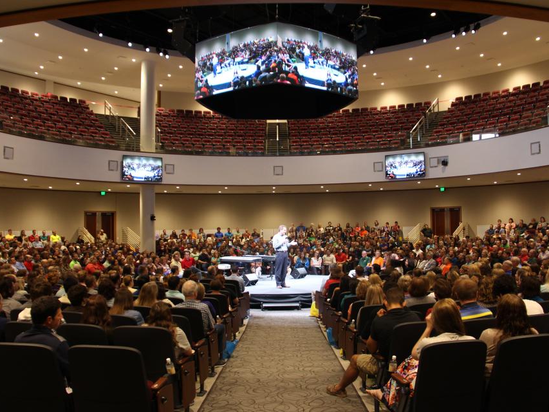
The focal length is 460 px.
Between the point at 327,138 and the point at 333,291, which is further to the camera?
the point at 327,138

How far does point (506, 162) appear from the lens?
1602 centimetres

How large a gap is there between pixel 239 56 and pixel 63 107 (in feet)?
37.1

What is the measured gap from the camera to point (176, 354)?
13.2ft

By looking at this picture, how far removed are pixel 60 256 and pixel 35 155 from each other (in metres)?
4.20

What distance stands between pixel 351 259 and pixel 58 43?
13.4 metres

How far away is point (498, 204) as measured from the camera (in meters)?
20.8

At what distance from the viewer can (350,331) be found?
5.55 m

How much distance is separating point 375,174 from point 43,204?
15.3 m

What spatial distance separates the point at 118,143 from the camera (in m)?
18.7

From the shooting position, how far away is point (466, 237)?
18114mm

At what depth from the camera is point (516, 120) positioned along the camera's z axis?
629 inches

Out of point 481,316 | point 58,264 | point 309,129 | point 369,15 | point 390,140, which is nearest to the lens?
point 481,316

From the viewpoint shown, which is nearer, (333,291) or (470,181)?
(333,291)

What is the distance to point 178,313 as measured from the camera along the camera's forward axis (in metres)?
5.03

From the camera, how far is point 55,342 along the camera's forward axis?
309 cm

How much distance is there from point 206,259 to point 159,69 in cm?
1041

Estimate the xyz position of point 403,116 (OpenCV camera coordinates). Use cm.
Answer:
(618, -431, 2224)

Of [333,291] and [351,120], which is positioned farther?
[351,120]

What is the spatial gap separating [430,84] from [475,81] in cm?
227

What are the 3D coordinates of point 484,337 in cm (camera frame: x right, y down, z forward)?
(142, 89, 314)

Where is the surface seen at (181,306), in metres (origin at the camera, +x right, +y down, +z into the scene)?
(-1.06, 1.14, 5.29)

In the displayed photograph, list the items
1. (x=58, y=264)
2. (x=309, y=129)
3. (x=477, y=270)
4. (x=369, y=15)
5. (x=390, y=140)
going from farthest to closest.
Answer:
1. (x=309, y=129)
2. (x=390, y=140)
3. (x=369, y=15)
4. (x=58, y=264)
5. (x=477, y=270)
